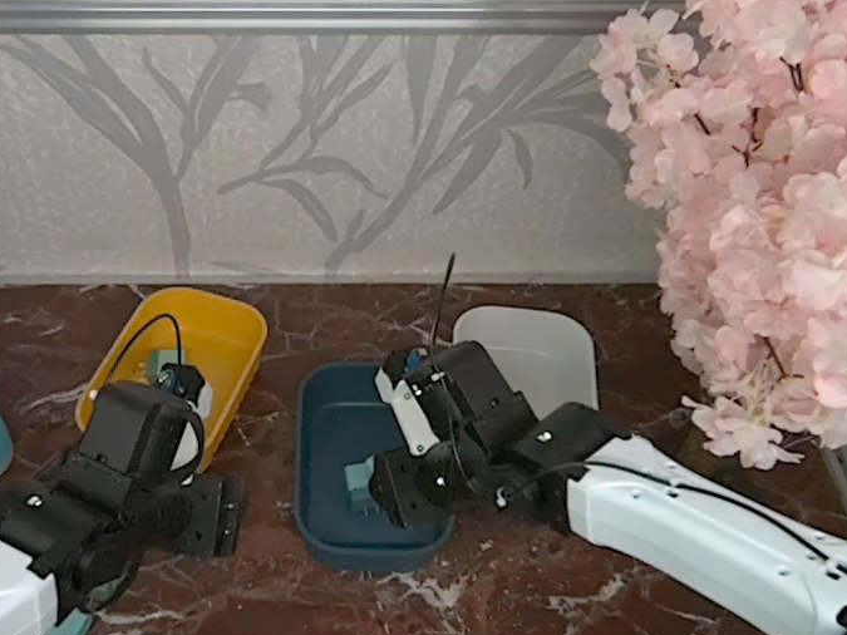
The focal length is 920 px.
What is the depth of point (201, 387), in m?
0.75
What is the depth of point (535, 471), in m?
0.61
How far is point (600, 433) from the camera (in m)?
0.62
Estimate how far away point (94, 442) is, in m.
0.61
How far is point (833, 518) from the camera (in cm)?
101.4
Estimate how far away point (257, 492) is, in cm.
102.9
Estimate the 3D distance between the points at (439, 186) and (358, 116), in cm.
14.9
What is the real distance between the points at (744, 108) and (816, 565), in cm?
37.5
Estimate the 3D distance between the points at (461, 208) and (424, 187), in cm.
6.2
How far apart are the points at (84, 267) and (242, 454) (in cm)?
37.6
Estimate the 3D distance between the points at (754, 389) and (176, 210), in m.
0.75
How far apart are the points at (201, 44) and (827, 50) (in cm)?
61.2
